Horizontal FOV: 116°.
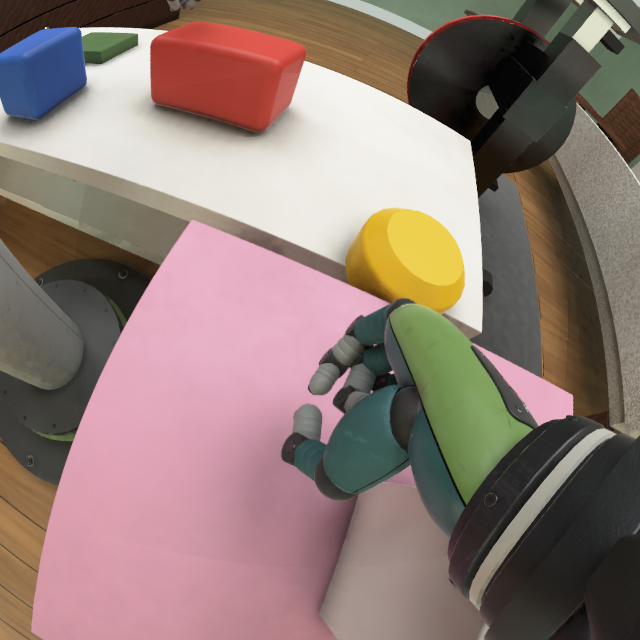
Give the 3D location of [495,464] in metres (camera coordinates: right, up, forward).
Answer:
(0.042, -0.035, 0.062)

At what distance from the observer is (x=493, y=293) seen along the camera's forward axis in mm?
1042

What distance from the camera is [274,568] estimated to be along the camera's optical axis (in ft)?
0.620

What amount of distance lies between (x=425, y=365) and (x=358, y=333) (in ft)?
0.255

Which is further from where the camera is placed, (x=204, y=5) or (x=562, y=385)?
(x=204, y=5)

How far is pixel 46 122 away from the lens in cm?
31.7

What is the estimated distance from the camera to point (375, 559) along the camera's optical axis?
0.533 ft

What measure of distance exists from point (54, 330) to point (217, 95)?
0.427 meters

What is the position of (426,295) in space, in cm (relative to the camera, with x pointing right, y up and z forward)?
(10.7, 2.5, 30.5)

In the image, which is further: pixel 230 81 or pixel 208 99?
pixel 208 99

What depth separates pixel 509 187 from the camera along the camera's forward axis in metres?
1.473

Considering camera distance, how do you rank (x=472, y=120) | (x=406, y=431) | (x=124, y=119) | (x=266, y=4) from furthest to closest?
(x=266, y=4)
(x=472, y=120)
(x=124, y=119)
(x=406, y=431)

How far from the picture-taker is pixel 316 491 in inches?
8.81

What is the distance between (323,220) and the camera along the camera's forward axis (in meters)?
0.383

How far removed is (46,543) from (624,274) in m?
1.605

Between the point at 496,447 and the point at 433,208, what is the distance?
18.65 inches

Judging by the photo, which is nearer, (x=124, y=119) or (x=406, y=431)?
(x=406, y=431)

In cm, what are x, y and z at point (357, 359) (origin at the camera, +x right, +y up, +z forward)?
(2.2, -2.3, 18.4)

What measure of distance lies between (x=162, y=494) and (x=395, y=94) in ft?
6.914

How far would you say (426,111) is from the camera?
2.930ft

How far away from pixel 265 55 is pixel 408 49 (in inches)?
127.18

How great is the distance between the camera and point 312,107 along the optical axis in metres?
0.491

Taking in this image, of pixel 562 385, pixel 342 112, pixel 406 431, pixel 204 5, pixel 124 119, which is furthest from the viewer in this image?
pixel 204 5
